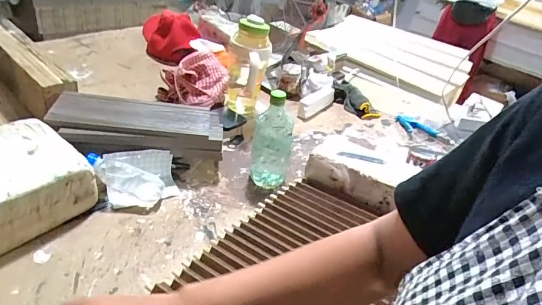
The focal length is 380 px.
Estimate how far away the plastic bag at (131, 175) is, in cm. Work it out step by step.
Edge pixels: (93, 168), (171, 168)
Real size ~ 14.9 cm
Apparent size = 171 - 93 = 78 px
Distance = focal length * real size / apparent size = 380 * 14.9 / 78 = 72.6 cm
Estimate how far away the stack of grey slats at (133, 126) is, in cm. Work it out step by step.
Edge pixels: (43, 118), (222, 138)
Real size ~ 37.3 cm
Apparent size = sqrt((222 - 43)**2 + (138 - 118)**2) = 180 px
Distance = focal length * real size / apparent size = 380 * 37.3 / 180 = 78.7 cm
